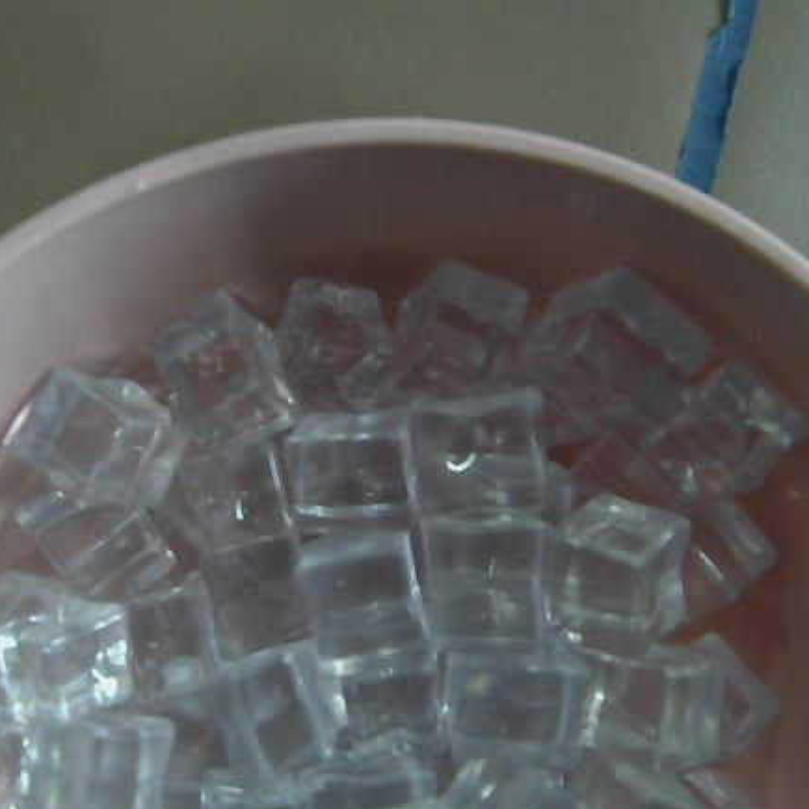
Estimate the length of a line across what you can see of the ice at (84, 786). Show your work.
Physical span ≈ 2.6 cm
Endpoints: (22, 780), (161, 794)
Apparent span = √((161 − 22)² + (794 − 780)²) = 140 px
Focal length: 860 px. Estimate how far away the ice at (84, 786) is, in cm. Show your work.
Distance = focal length × physical span ÷ apparent span = 860 × 2.6 ÷ 140 = 16.0 cm
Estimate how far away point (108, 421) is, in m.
0.16
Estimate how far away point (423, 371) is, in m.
0.17
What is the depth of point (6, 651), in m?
0.16
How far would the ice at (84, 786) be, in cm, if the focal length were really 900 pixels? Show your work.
Distance = focal length × physical span ÷ apparent span = 900 × 2.6 ÷ 140 = 16.7 cm
